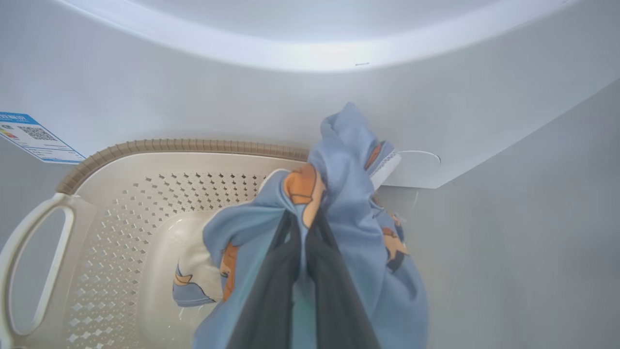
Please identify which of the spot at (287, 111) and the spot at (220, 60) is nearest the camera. The spot at (220, 60).
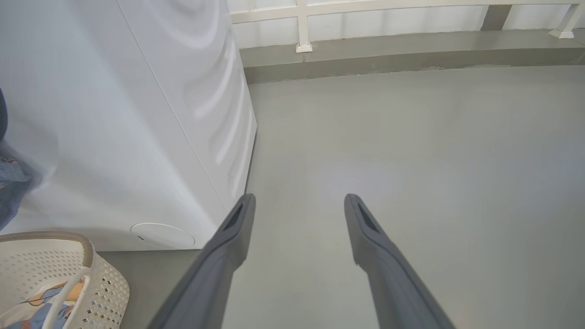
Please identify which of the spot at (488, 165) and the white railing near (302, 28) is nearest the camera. The spot at (488, 165).
